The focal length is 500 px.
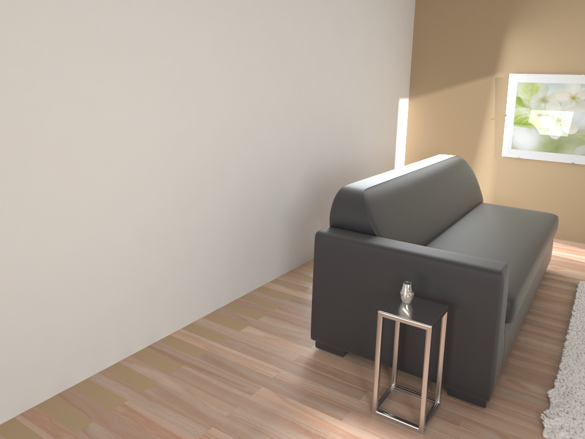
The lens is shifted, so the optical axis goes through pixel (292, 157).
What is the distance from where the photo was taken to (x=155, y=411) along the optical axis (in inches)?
84.0

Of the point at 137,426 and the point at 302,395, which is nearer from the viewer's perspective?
the point at 137,426

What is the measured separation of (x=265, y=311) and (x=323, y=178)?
1.31m

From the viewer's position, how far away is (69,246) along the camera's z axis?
2.20 metres

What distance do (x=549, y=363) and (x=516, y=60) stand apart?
315 cm

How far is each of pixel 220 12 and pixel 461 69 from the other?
317 centimetres

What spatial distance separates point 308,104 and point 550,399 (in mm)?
2344

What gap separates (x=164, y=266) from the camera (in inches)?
106

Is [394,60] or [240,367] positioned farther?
[394,60]

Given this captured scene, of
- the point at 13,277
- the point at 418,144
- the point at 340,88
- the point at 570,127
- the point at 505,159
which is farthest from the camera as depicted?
the point at 418,144

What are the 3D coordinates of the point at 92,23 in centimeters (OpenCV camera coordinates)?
(-86, -58, 217)

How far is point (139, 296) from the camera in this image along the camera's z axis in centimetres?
256

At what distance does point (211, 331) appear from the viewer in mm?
2827

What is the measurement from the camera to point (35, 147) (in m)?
2.02

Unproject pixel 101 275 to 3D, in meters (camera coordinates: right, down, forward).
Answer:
(-0.90, 0.55, 2.36)

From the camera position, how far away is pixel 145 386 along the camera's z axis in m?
2.30

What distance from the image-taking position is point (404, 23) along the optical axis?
517 centimetres

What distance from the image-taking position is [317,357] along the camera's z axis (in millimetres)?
2598

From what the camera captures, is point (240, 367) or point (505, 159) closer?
point (240, 367)

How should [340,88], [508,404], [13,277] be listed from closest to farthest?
[13,277] → [508,404] → [340,88]

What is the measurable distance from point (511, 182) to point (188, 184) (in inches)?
140

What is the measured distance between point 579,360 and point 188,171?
7.48ft

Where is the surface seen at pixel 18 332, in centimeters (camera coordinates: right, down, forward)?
(-111, 71, 205)
